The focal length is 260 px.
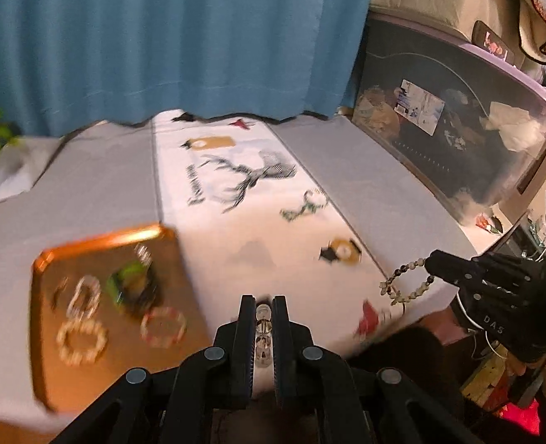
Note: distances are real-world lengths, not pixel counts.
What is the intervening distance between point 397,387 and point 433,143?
0.71 m

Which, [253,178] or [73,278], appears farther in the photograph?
[253,178]

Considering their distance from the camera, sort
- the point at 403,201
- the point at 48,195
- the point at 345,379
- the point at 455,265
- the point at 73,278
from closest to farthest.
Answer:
1. the point at 345,379
2. the point at 455,265
3. the point at 73,278
4. the point at 48,195
5. the point at 403,201

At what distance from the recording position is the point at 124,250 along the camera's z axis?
0.34m

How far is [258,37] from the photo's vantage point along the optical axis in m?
0.53

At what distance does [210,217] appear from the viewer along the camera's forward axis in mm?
417

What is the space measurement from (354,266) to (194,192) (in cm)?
31.0

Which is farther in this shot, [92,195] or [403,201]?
[403,201]

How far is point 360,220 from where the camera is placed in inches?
18.97

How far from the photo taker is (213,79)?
1.868 feet

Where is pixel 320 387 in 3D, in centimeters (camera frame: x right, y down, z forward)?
(1.4, 4.6, 6.1)

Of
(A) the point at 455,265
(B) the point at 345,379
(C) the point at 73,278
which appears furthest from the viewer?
(C) the point at 73,278

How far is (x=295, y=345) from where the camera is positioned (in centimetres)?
8.3

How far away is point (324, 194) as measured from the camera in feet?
1.70

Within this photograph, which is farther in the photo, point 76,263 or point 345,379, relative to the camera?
point 76,263

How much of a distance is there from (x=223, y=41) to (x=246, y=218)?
451 mm

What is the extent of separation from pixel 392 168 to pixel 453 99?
276mm

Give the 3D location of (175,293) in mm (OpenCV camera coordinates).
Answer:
(-128, 92, 311)

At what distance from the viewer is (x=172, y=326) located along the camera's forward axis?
27.8cm

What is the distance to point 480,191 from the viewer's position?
0.50 metres

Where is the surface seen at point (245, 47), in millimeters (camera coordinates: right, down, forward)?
(-66, -448, 543)

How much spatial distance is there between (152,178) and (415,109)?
0.70m

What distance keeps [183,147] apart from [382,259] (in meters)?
0.49
